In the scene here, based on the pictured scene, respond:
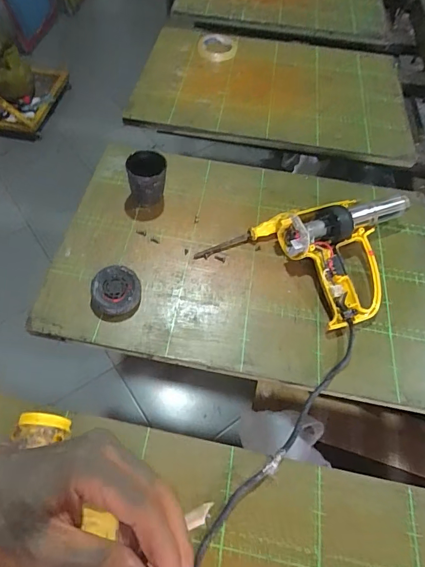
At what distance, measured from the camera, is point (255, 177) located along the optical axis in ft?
2.300

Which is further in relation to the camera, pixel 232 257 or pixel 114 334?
pixel 232 257

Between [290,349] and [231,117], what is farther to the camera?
[231,117]

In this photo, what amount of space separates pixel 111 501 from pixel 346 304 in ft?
1.460

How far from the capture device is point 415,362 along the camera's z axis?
0.564 metres

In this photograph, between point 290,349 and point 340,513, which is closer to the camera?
point 340,513

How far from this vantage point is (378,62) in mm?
988

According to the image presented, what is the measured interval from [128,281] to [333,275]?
11.83 inches

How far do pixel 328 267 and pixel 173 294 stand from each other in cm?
23.4

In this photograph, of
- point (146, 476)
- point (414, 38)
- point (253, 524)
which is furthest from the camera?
point (414, 38)

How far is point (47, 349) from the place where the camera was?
1569mm

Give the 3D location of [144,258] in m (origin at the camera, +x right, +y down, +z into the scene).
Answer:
(-0.107, -0.040, 0.604)

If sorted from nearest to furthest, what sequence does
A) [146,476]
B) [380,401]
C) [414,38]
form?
1. [146,476]
2. [380,401]
3. [414,38]

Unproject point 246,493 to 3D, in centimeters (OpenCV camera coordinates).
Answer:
(3.6, 23.0, 45.0)

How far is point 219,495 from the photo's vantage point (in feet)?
1.481

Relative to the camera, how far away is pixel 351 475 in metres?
0.478

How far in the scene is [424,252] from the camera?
0.674m

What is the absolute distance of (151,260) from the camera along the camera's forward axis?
603 mm

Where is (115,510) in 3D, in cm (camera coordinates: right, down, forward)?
(-5.4, 12.4, 21.9)

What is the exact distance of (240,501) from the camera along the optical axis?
0.448 meters

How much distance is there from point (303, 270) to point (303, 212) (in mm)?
100

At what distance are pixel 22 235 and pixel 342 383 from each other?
63.84 inches

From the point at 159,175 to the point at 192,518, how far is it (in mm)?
480
